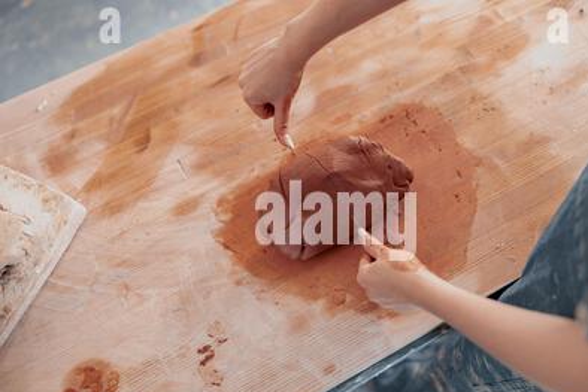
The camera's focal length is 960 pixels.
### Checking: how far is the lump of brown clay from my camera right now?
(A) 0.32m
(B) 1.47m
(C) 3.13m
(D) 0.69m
(B)

